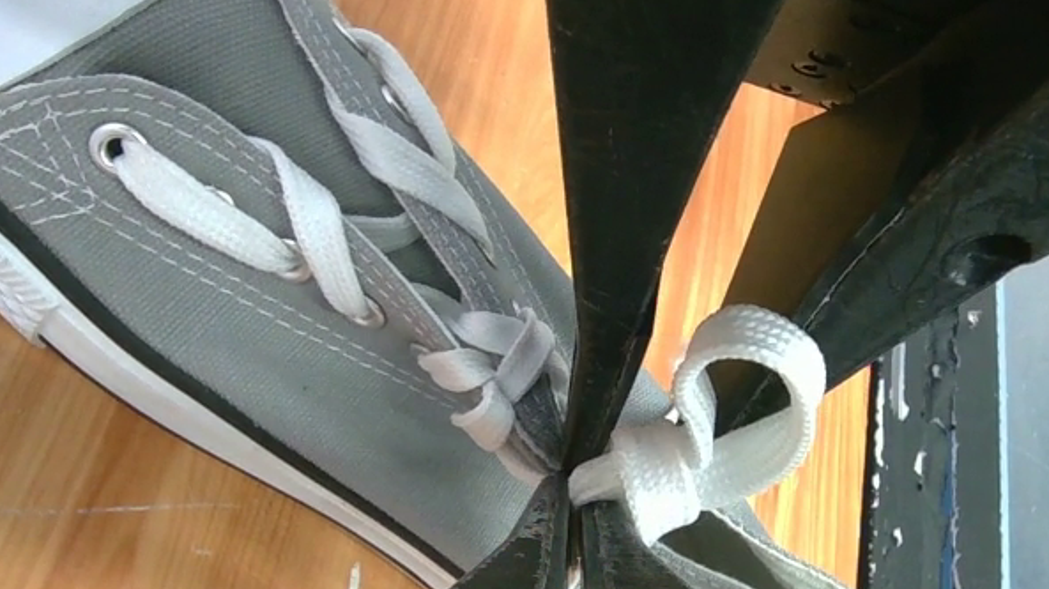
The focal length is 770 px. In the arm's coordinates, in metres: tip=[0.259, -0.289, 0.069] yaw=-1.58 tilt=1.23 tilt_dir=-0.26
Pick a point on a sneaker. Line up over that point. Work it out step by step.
Sneaker: pixel (160, 149)
Spot straight below the gripper: (576, 493)
Error right in the picture: about -0.079 m
Error up in the picture: about 0.054 m
Picture right, in the arm's axes = (cos(yaw), sin(yaw)) = (cos(-1.58), sin(-1.58)) = (-0.009, -1.000)
Picture up, in the arm's axes = (-sin(yaw), cos(yaw)) = (1.000, -0.009)
Move = error right * picture right + error up * picture up = -0.079 * (-0.009, -1.000) + 0.054 * (1.000, -0.009) = (0.055, 0.079) m
Target = tip + move = (0.259, -0.289) + (0.055, 0.079) = (0.314, -0.210) m
Length of the move = sqrt(0.055^2 + 0.079^2) = 0.096 m
Lined up before moving (within 0.02 m)? 0.096 >= 0.02, so no
